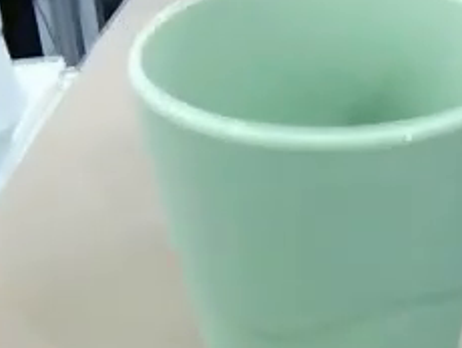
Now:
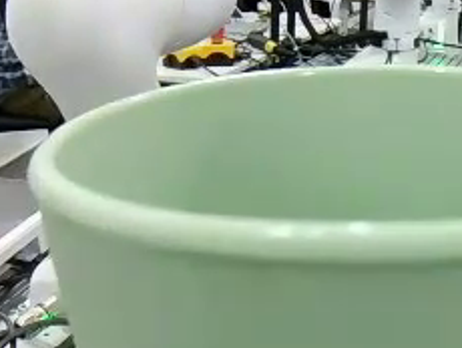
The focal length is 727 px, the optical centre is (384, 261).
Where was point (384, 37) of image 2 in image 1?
out of view
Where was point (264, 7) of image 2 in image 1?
out of view
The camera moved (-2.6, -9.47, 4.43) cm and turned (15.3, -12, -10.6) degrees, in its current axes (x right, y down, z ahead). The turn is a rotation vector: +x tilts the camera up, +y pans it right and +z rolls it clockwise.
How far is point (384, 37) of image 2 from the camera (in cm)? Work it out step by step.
Match in image 1: out of view, so can't triangulate
Depth by eye ≈ 169.0 cm
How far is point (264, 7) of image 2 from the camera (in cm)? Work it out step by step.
Match in image 1: out of view, so can't triangulate
Depth by eye ≈ 256.2 cm
